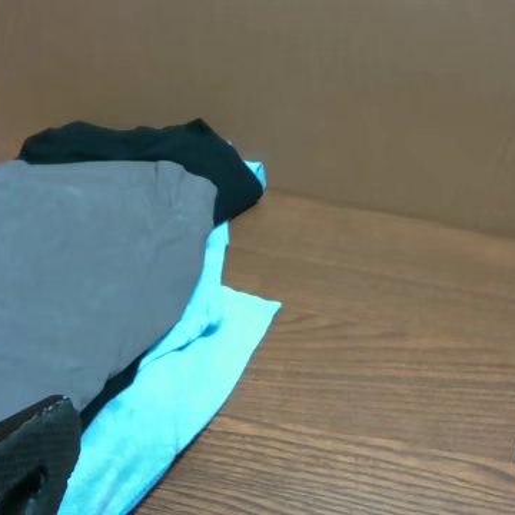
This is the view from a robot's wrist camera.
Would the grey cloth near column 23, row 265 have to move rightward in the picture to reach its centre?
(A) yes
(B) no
(A)
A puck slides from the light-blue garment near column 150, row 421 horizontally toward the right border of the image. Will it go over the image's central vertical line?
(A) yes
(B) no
(A)
